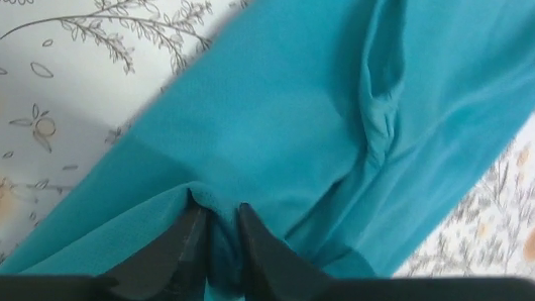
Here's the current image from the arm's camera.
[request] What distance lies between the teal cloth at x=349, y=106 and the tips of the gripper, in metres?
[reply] about 0.106 metres
